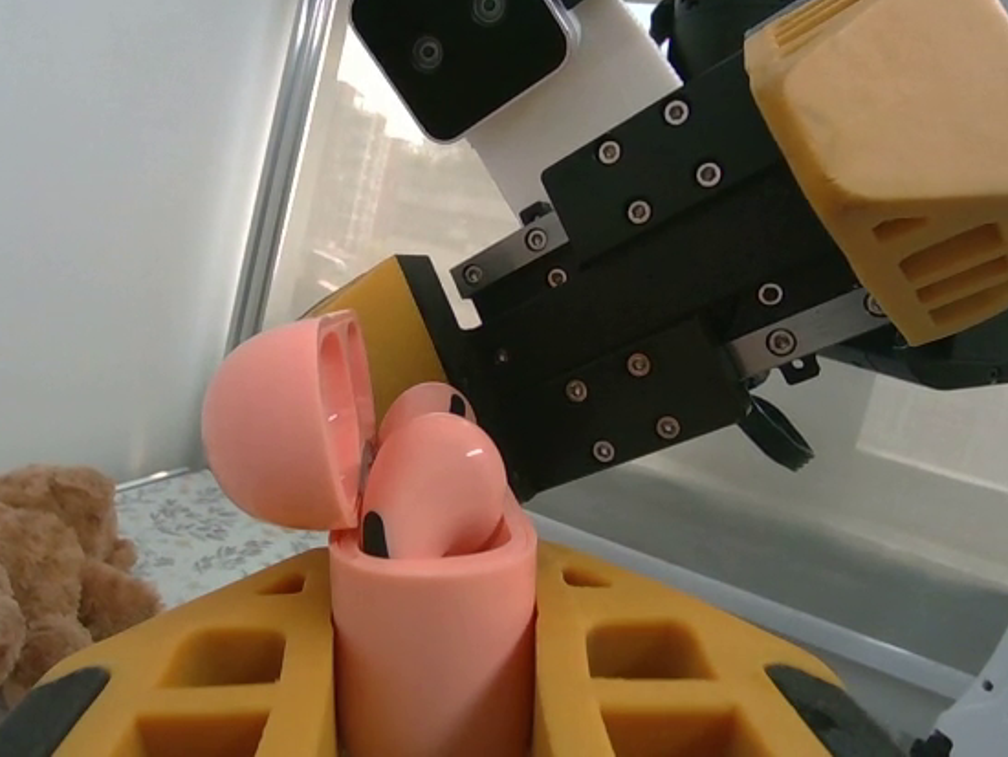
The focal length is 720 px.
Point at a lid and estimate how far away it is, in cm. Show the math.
Location: (286, 429)
Edges: (276, 328), (302, 528)
Size in pixels = √((302 - 276)² + (528 - 328)²) = 202 px
Real size ≈ 2.0 cm
Distance = focal length · real size / size in pixels = 720 · 2.0 / 202 = 7.1 cm
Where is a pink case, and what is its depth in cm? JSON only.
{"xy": [429, 618], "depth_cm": 6.3}
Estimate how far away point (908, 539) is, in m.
0.71
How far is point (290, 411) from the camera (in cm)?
6.6
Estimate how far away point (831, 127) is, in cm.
8.2
